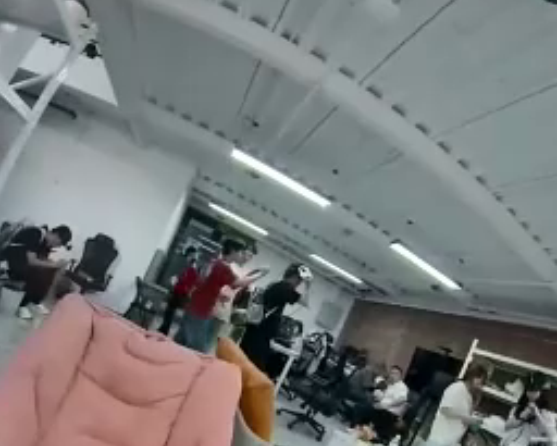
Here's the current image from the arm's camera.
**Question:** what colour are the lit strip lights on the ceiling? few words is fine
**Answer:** bright white

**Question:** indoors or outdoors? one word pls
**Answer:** Indoors

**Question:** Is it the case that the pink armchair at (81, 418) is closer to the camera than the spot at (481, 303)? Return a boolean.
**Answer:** True

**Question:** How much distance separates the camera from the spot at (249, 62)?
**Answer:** 2.82 m

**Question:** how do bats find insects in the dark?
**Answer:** Most insect-eating bats use echolocation, making high-pitched calls and listening for the echoes.

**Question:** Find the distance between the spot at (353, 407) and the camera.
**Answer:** 4.19 m

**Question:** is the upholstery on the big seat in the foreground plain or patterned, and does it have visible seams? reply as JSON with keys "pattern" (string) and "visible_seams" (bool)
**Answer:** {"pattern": "plain", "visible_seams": true}

